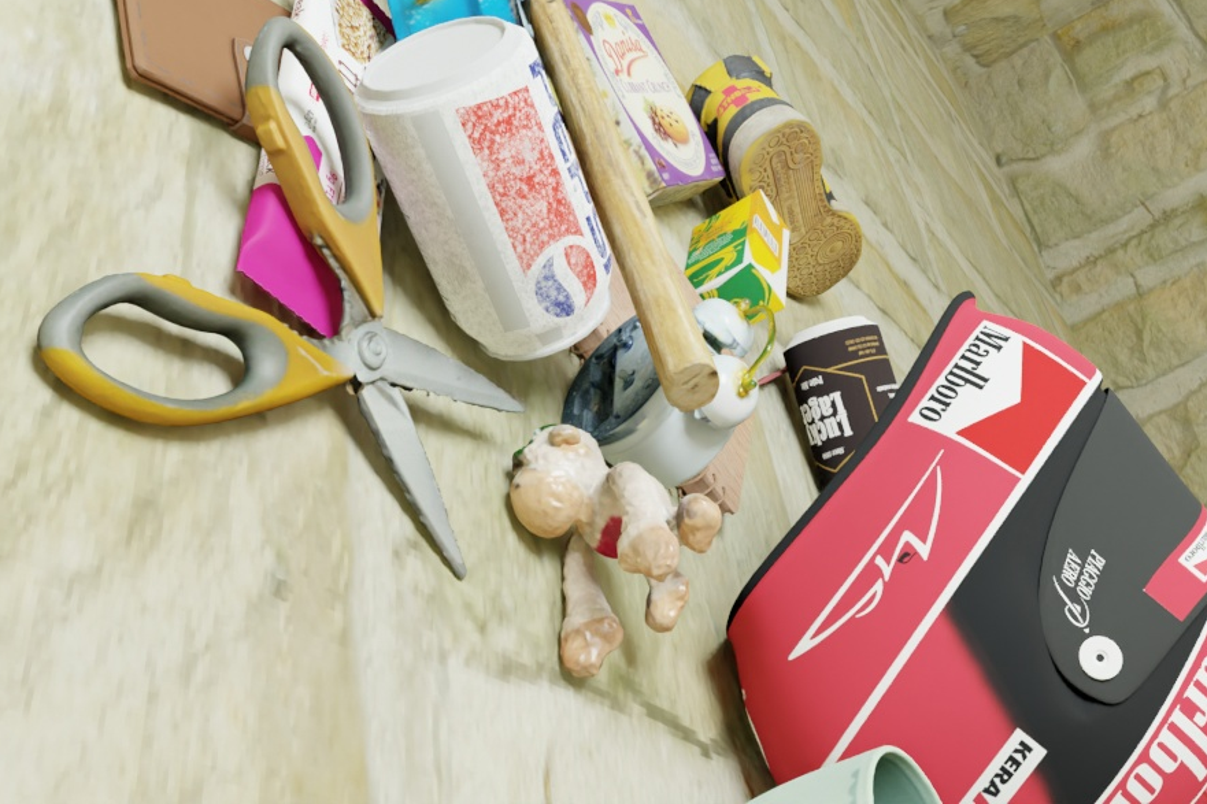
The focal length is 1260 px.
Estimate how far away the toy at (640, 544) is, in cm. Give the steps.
Opposite edges: (662, 484), (563, 669)
Actual size ≈ 8.9 cm
Size in pixels = sqrt((662 - 563)^2 + (669 - 484)^2) = 210 px
Depth = focal length * actual size / size in pixels = 1260 * 8.9 / 210 = 53.4 cm
